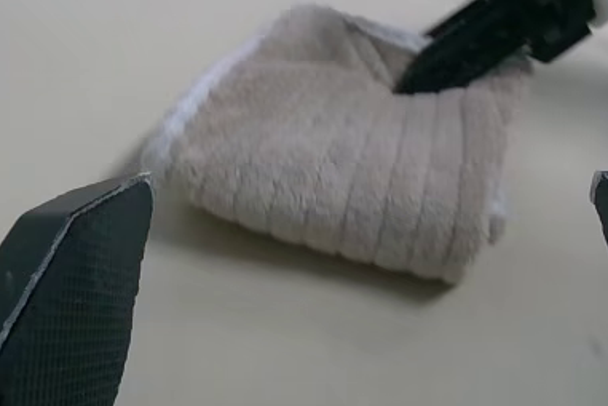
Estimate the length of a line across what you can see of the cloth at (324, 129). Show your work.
Actual span ≈ 12.4 cm
Edge pixels: (187, 94), (504, 177)
Span in the image = √((504 − 187)² + (177 − 94)²) = 328 px
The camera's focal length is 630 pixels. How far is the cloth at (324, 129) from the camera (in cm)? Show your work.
Depth = focal length × actual span / span in the image = 630 × 12.4 / 328 = 23.8 cm
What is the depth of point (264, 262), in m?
0.22
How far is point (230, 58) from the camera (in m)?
0.28
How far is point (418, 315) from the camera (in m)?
0.21
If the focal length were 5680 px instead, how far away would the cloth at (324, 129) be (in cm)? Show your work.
Depth = focal length × actual span / span in the image = 5680 × 12.4 / 328 = 214.7 cm
